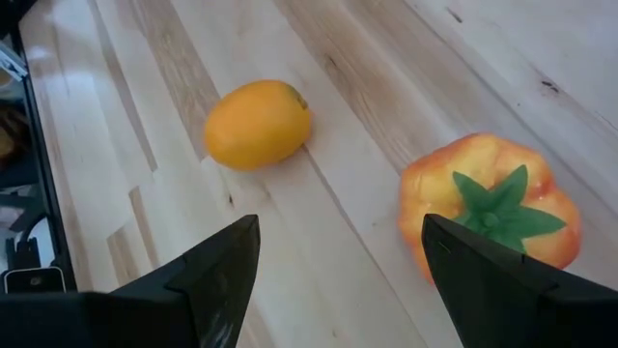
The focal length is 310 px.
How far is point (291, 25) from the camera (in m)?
0.27
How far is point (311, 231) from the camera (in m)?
0.23
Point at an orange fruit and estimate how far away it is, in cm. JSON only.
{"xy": [258, 124], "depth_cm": 20.2}
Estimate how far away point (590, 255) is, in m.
0.16
